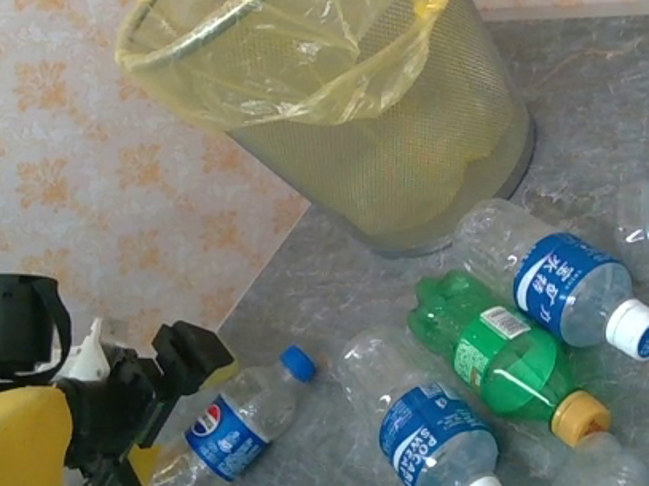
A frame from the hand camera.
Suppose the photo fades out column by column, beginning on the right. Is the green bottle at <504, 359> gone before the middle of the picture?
Yes
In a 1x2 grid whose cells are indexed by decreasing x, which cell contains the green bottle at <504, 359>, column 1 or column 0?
Column 0
